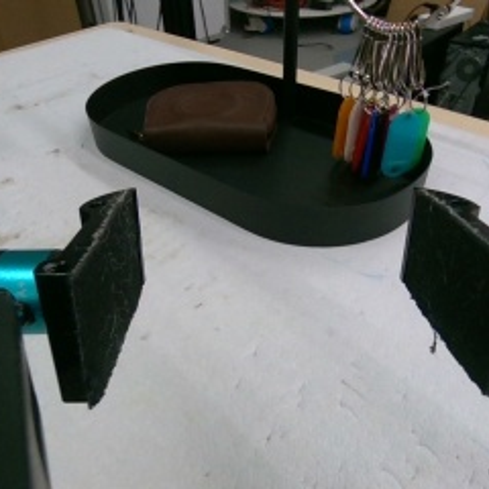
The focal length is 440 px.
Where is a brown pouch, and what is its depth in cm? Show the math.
Position in the image: (214, 117)
Edge pixels: (145, 117), (276, 117)
Apparent size = 276 - 145 = 131 px
Physical size ≈ 10.5 cm
Depth = focal length * physical size / apparent size = 440 * 10.5 / 131 = 35.3 cm
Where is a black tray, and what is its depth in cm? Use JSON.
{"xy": [284, 182], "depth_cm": 32.2}
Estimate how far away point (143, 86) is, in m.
0.436
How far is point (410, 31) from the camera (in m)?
0.252
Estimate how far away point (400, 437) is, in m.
0.180
